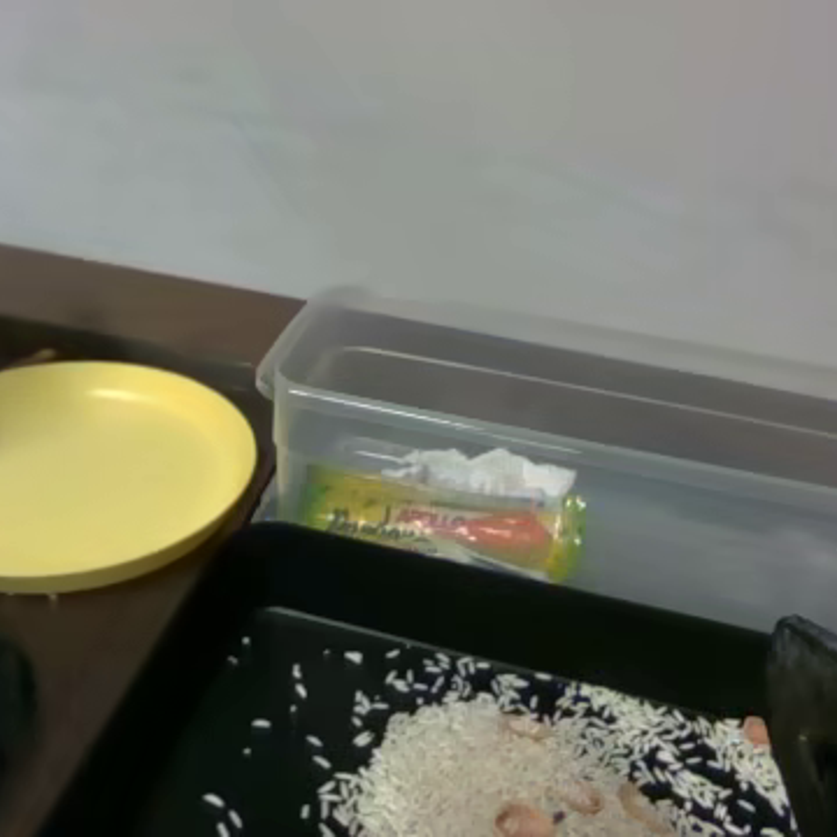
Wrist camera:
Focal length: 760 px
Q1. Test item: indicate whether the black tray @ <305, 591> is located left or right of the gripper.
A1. left

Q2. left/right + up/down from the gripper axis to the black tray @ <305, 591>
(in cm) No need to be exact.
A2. left by 3 cm, then down by 13 cm

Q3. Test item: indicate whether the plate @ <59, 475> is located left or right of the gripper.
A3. left

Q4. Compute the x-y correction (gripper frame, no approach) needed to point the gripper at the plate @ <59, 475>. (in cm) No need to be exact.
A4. left by 16 cm, then down by 12 cm

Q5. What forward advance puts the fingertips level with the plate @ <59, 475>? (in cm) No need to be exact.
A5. 27 cm

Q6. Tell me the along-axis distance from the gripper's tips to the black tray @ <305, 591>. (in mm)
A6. 190 mm

